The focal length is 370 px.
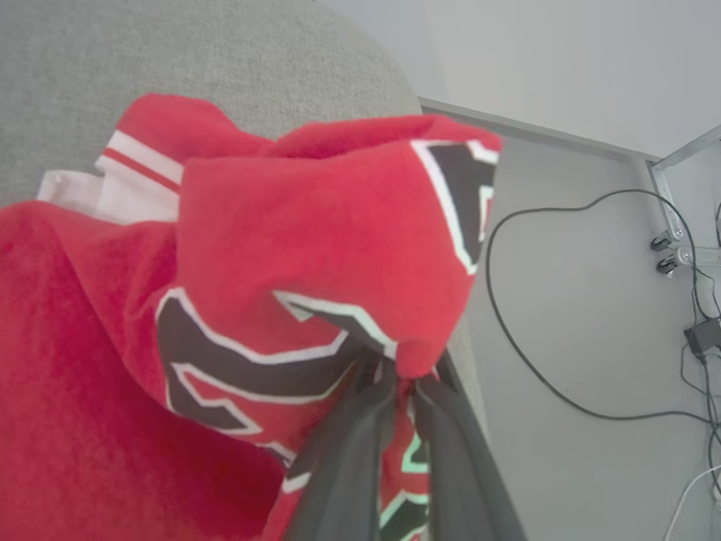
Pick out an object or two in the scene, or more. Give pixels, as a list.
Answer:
- garment [322,225]

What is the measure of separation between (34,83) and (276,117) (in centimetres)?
12.5

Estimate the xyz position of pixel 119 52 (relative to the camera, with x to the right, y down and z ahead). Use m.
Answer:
(-0.142, -0.130, 0.226)

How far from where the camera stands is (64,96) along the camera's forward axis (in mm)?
204

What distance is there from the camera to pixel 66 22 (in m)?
0.221

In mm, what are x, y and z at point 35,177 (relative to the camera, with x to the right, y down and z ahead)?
(-154, -44, 184)

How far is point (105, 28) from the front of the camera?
229 mm

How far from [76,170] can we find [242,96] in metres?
0.104

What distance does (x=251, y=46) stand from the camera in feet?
0.869

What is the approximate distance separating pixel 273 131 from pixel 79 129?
0.100 m

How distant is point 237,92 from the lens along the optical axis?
24.4cm

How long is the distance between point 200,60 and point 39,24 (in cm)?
8.5

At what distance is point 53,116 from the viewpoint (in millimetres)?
198

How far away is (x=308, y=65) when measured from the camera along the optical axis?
0.915 ft

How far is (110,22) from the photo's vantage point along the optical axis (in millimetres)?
232
